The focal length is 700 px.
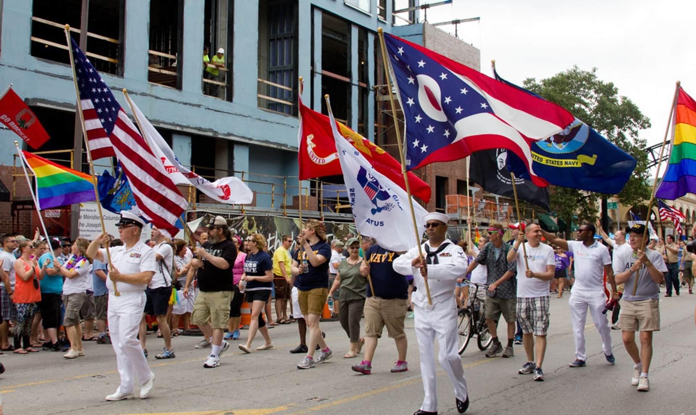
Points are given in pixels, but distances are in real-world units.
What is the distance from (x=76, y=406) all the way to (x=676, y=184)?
7401 millimetres

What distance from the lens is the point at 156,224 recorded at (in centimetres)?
904

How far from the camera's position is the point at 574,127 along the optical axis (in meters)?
9.03

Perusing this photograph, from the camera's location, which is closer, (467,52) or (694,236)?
(694,236)

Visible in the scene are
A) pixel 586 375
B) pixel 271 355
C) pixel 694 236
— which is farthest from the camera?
pixel 271 355

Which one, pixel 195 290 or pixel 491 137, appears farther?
pixel 195 290

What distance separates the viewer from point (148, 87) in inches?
935

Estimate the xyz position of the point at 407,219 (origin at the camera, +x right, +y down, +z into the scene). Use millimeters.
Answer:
(696, 138, 8188)

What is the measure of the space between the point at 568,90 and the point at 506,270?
3019 centimetres

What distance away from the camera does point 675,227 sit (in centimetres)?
2150

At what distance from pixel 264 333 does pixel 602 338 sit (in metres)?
5.24

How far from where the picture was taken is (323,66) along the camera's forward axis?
39.0m

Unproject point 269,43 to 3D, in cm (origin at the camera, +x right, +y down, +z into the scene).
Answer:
(-349, -727, 3088)

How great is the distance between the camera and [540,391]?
789 cm

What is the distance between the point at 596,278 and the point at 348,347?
4273 millimetres

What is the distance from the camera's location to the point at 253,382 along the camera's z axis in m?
8.52

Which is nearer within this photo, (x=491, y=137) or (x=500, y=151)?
(x=491, y=137)

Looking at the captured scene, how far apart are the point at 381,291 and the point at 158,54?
1837 cm

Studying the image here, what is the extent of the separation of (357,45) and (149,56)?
11059 mm

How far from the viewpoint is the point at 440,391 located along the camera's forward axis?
26.0ft

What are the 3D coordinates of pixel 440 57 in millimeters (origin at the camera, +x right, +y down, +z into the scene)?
(1049, -1693, 7895)

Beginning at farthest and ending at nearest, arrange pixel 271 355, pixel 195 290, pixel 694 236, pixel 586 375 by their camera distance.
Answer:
pixel 195 290
pixel 271 355
pixel 586 375
pixel 694 236

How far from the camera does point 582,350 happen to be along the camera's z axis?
31.4ft
